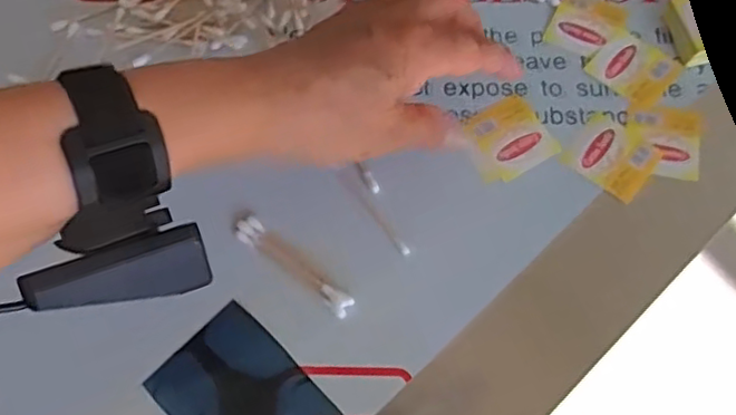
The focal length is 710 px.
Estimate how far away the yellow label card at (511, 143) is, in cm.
39.0
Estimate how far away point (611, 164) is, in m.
0.385
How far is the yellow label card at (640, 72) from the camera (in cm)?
41.0
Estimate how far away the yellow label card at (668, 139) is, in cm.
38.9
